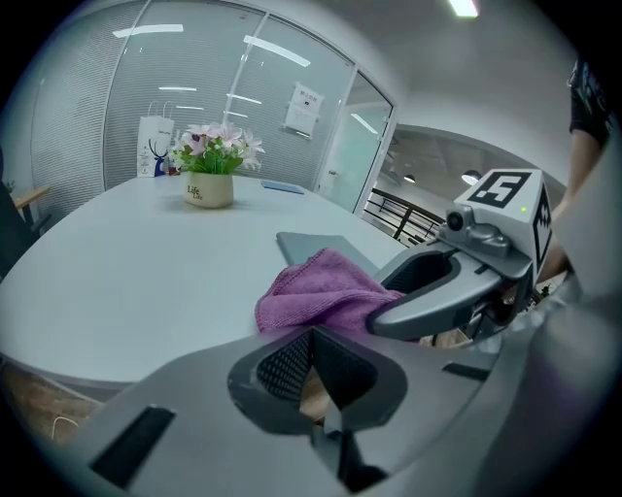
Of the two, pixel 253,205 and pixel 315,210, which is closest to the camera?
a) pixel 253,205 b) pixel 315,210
a
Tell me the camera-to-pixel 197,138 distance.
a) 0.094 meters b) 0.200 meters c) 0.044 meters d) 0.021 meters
b
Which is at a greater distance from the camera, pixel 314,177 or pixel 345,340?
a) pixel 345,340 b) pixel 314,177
b
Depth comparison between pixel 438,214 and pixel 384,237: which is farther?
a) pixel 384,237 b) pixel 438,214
b
